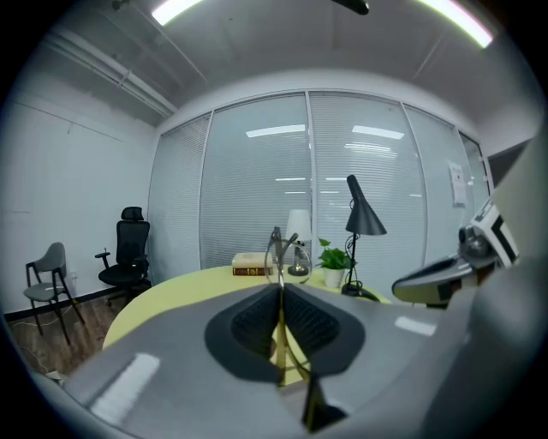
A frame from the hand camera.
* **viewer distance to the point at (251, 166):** 1099 mm.
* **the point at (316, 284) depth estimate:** 585 mm.
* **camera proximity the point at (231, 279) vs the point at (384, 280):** The point at (231, 279).
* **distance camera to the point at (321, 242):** 624 mm.
